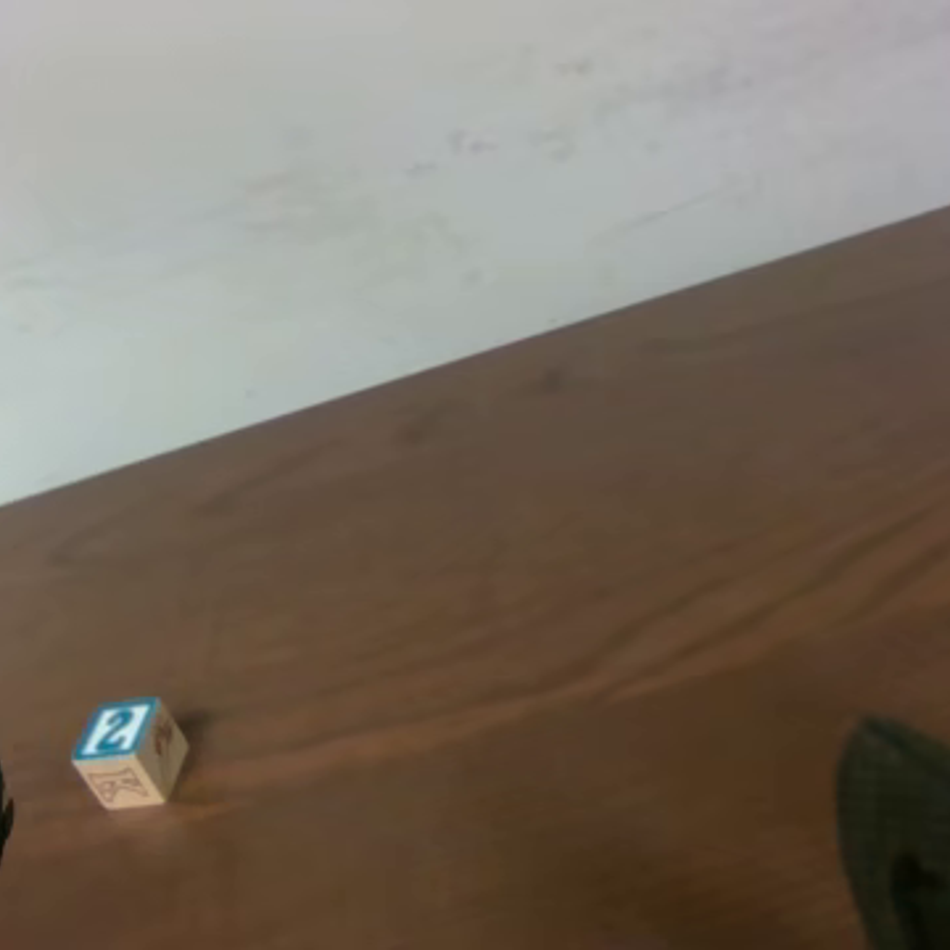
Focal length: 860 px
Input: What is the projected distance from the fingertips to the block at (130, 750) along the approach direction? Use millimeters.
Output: approximately 180 millimeters
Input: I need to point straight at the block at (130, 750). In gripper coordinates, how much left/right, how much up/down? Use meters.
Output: 0.107 meters left, 0.162 meters down
